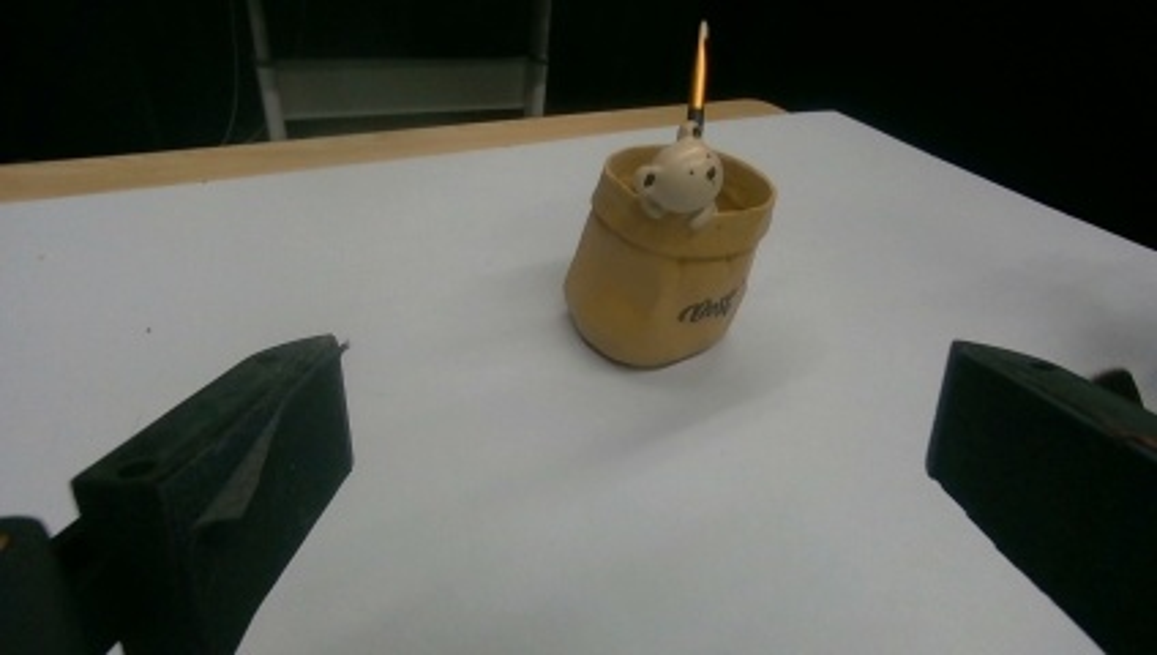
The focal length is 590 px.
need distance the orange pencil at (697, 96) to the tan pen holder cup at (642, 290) approx. 0.100 m
